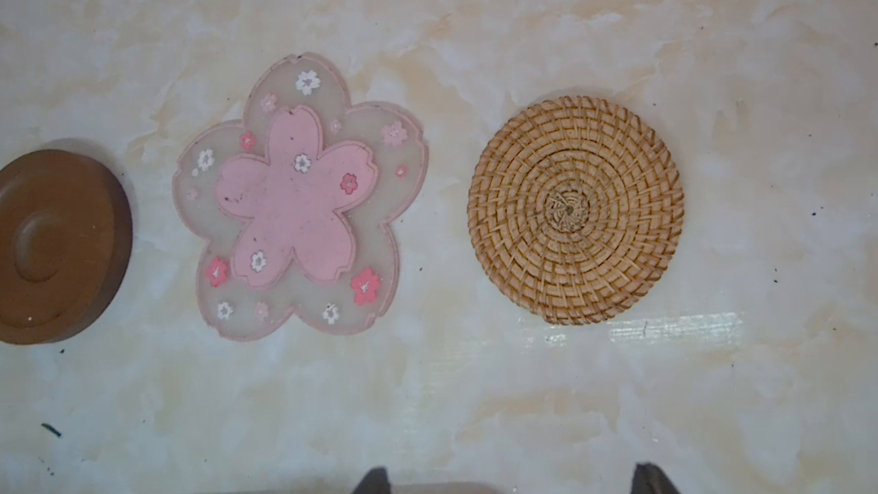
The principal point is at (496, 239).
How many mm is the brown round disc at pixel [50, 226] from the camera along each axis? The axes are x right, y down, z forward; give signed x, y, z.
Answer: (-274, 0, 287)
